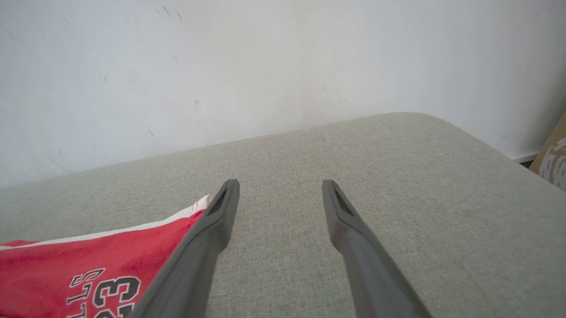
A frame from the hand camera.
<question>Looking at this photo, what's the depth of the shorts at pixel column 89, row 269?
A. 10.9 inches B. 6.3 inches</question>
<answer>B</answer>
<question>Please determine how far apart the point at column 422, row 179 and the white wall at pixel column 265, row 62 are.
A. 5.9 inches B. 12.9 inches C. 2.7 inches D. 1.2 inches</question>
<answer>B</answer>
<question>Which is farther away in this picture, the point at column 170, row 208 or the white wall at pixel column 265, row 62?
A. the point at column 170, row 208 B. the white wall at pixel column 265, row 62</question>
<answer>B</answer>
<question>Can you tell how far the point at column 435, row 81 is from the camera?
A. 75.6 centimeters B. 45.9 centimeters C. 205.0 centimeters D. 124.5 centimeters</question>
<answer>B</answer>
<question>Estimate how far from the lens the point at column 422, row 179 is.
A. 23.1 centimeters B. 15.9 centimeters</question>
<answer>A</answer>
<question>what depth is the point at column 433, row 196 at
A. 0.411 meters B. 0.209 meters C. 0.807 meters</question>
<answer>B</answer>
